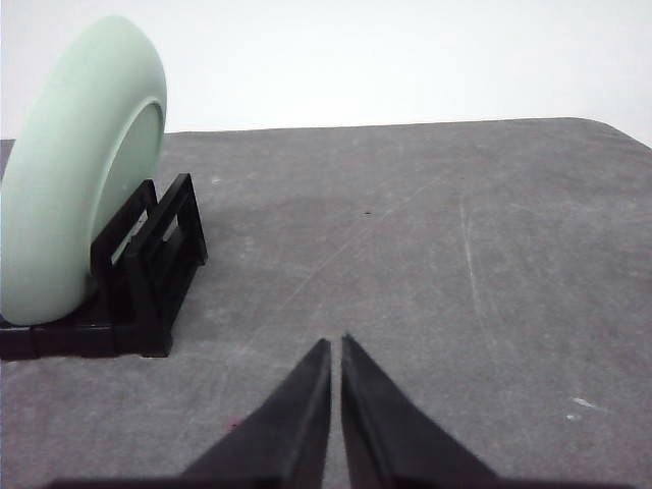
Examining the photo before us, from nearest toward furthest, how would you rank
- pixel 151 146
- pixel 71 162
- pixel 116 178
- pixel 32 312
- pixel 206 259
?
pixel 71 162, pixel 32 312, pixel 116 178, pixel 151 146, pixel 206 259

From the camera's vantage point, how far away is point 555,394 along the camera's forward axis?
10.33 inches

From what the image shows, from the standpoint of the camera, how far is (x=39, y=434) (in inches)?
9.79

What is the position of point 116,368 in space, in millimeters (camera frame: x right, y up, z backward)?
(-136, -78, -289)

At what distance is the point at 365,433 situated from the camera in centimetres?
8.1

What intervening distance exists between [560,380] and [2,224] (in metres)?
0.302

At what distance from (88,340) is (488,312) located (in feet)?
0.872

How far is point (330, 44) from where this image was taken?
648mm

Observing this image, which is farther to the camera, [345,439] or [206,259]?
[206,259]

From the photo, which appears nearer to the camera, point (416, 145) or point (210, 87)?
point (416, 145)

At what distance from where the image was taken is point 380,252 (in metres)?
0.396

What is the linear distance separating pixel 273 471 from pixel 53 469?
22.5 centimetres

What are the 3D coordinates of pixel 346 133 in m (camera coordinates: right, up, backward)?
(0.018, 0.160, -0.673)

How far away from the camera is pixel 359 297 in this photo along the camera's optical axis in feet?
1.123

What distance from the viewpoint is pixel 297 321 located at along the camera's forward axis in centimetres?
32.3

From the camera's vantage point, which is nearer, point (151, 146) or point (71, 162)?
point (71, 162)

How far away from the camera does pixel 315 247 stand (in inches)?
15.98

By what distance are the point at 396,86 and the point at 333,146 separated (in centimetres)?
14.3

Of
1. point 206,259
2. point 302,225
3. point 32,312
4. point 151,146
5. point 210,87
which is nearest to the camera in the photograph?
point 32,312

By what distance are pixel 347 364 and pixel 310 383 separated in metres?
0.014

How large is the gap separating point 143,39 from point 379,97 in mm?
465

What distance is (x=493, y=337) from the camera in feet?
0.993

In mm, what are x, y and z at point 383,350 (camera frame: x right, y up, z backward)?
(31, -69, -295)
